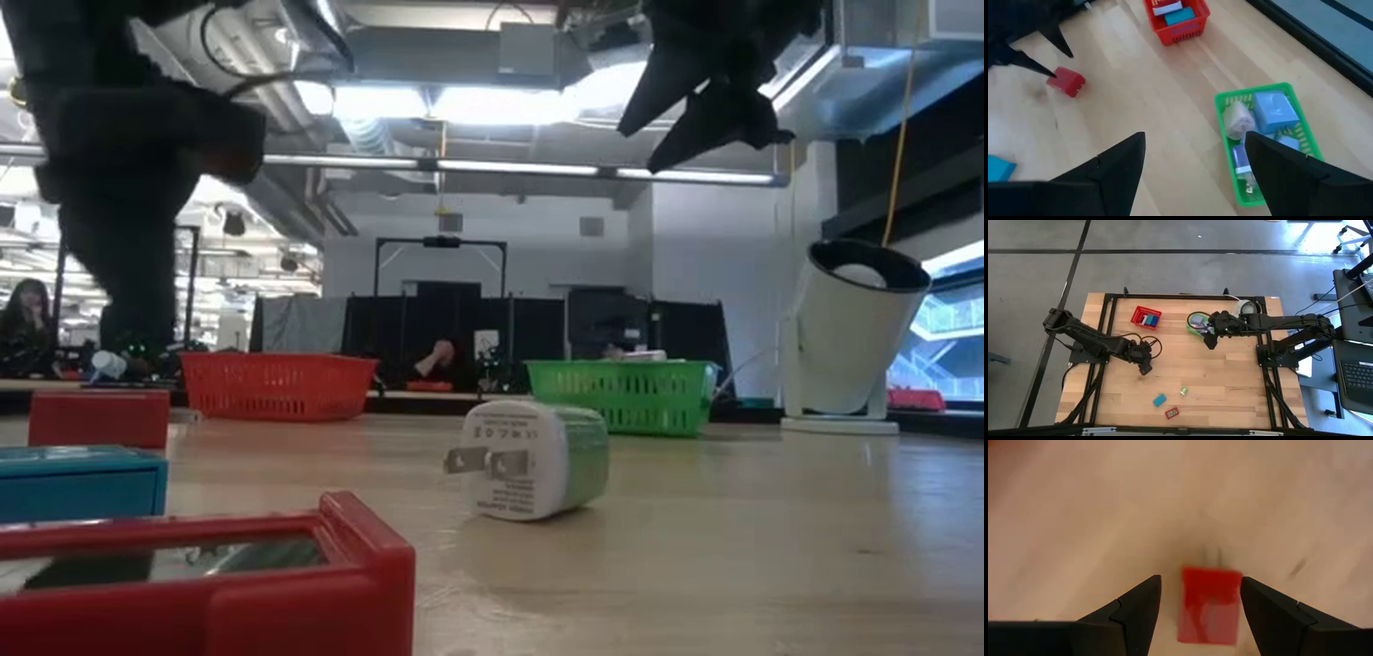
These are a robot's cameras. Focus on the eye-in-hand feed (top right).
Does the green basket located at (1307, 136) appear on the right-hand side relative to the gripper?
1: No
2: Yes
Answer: 2
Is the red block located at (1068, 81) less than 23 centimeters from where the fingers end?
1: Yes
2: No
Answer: 2
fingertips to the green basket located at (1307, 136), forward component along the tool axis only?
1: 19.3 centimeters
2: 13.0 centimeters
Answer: 2
